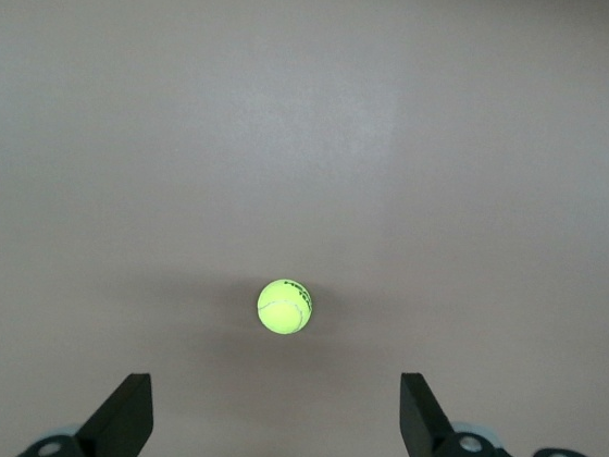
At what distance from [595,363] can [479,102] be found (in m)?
0.373

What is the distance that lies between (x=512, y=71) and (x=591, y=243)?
23.3 cm

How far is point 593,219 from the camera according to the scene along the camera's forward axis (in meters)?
0.512

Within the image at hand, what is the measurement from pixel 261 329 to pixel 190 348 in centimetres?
9.6

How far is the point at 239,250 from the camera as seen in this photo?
0.523 metres

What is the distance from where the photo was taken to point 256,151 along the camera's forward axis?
499mm

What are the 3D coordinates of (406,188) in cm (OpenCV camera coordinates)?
(12.2, -4.8, 50.7)

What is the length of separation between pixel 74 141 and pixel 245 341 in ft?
1.049

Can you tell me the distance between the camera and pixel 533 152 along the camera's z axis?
497mm

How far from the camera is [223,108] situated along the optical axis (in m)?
0.489

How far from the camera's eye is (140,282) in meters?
0.531

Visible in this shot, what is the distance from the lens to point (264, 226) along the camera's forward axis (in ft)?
1.697

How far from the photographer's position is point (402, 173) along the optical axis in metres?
0.503

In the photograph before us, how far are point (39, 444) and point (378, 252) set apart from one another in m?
0.446

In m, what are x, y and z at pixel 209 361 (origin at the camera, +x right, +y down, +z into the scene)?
(-0.124, 0.173, 0.550)

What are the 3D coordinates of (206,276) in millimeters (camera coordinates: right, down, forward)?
(-123, 61, 529)

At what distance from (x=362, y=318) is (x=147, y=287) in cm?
27.5

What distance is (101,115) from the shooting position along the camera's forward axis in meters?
0.489
